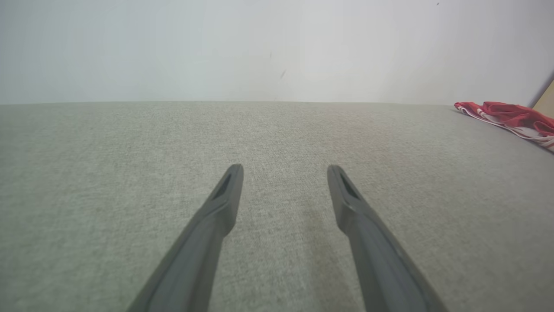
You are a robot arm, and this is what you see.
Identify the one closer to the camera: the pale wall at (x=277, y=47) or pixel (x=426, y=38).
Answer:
the pale wall at (x=277, y=47)
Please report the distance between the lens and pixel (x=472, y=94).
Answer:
roughly 73.5 cm
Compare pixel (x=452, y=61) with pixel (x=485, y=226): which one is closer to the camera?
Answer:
pixel (x=485, y=226)
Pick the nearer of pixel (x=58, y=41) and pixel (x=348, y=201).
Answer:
pixel (x=348, y=201)
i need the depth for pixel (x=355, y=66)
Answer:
roughly 53.2 cm
